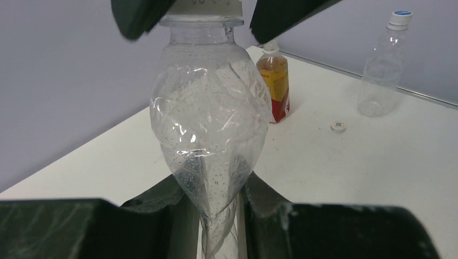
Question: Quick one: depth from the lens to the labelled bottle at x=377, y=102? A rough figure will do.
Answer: approximately 50cm

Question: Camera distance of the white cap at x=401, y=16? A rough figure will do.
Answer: approximately 38cm

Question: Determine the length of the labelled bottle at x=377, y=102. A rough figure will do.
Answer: approximately 20cm

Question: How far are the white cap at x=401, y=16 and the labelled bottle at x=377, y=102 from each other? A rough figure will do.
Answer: approximately 17cm

